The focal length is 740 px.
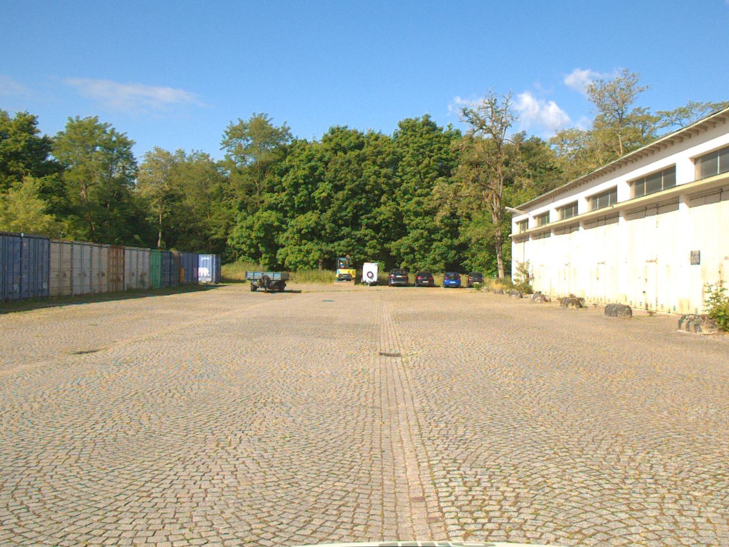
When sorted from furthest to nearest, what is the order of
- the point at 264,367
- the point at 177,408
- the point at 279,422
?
1. the point at 264,367
2. the point at 177,408
3. the point at 279,422

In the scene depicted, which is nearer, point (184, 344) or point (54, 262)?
point (184, 344)

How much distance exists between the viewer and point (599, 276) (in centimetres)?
3266

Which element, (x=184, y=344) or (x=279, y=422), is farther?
(x=184, y=344)

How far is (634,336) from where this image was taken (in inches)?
656

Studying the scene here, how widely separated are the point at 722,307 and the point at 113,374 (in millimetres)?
13213

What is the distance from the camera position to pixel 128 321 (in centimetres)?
2267

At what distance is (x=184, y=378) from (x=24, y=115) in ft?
203

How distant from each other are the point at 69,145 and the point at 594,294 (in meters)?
59.0

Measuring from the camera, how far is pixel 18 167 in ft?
206

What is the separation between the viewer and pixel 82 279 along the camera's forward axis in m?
36.0

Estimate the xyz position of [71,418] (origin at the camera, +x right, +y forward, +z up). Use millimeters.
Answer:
(-3055, 7845, -1439)

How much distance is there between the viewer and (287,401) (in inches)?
350

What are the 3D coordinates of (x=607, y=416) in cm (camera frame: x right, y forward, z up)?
(254, 759, -142)

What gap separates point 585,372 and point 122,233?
74.3 metres

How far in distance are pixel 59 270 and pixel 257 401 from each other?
89.9 ft

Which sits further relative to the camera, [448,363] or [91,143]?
[91,143]

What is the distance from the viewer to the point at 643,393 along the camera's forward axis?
29.6 feet

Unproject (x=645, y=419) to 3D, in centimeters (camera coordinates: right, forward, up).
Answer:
(288, 741, -142)

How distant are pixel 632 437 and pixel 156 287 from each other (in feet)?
146

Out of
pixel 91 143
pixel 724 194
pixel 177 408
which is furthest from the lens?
pixel 91 143

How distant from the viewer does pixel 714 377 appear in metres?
10.1

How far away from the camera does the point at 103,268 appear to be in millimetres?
38931
